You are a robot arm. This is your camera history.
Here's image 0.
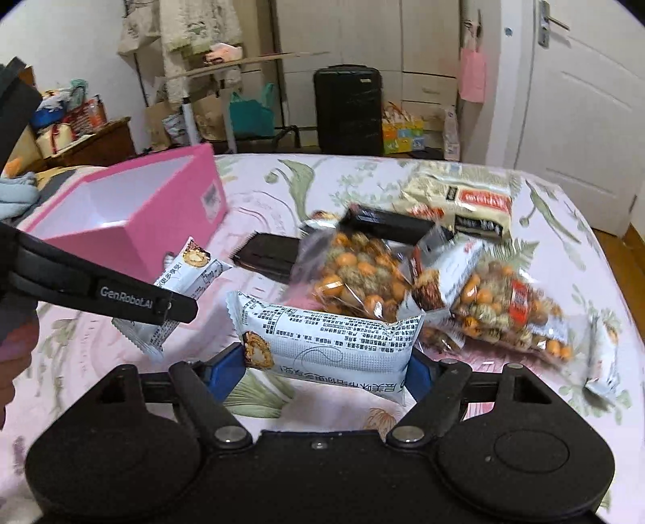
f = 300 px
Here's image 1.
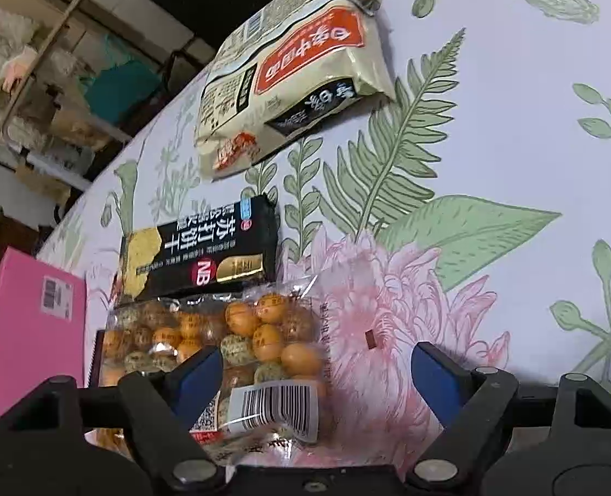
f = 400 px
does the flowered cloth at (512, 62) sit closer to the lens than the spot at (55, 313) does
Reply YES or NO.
YES
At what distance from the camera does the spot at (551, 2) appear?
16.1 cm
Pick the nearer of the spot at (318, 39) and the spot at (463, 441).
the spot at (463, 441)
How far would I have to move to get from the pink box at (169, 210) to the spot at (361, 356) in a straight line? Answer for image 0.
27.2 cm
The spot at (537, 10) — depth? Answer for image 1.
16.5 cm
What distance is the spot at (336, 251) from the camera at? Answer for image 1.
20.2 cm
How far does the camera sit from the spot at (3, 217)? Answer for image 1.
129.9 cm
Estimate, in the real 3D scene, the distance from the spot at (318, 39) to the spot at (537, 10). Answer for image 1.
12.4 cm
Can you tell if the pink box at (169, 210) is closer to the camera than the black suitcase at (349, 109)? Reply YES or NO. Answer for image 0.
YES
